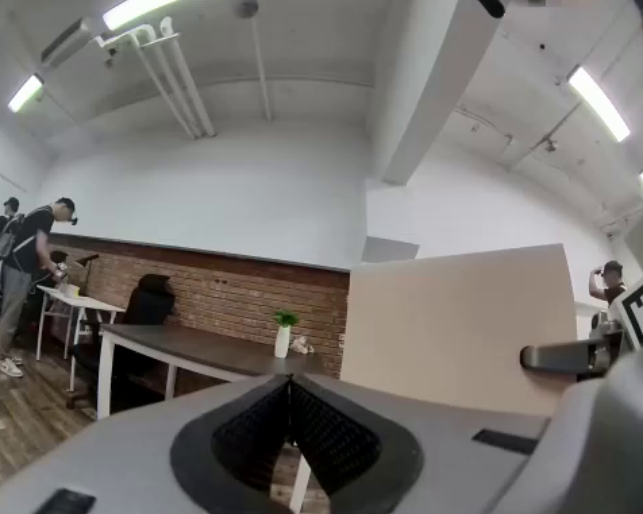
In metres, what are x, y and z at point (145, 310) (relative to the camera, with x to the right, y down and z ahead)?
(-1.491, 0.452, 1.318)

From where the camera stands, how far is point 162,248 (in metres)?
1.658

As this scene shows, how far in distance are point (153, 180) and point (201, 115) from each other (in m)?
0.900

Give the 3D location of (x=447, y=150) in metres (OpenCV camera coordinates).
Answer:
(1.471, -1.223, 2.088)

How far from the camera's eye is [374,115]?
72.96 inches

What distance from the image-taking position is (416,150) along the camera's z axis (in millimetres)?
1311

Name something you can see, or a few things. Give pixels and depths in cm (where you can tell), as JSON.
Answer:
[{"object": "board", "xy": [457, 328]}, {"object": "dark table", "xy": [193, 348], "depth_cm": 83.1}]

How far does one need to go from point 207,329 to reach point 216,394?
1.757 metres

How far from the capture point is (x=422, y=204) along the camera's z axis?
176.3 centimetres

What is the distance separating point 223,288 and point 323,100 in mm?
2151

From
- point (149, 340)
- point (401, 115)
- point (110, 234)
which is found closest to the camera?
point (149, 340)

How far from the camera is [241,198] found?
173.6cm

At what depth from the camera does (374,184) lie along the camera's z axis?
5.340 feet

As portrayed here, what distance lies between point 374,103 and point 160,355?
261.9 cm

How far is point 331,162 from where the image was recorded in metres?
1.942

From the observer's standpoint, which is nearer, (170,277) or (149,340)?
(149,340)

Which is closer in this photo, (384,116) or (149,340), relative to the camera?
(149,340)

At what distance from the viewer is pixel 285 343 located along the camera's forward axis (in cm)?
111.9
